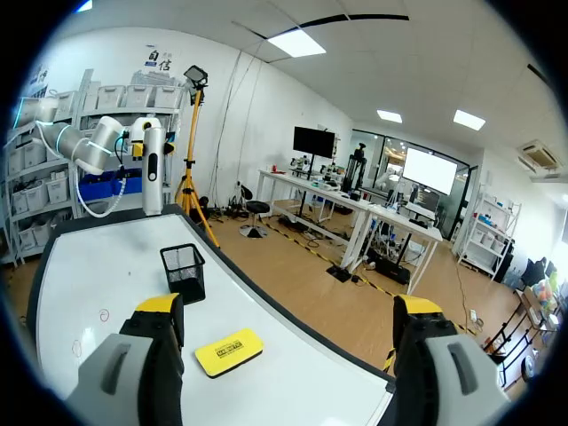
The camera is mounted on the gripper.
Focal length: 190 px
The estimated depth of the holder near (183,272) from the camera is 288 millimeters.
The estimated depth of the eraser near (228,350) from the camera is 224 millimeters.
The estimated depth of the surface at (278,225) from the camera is 2751 millimeters.
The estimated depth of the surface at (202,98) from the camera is 1583 millimeters.
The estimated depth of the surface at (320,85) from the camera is 3110 millimeters.
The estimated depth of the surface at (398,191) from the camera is 2423 millimeters.
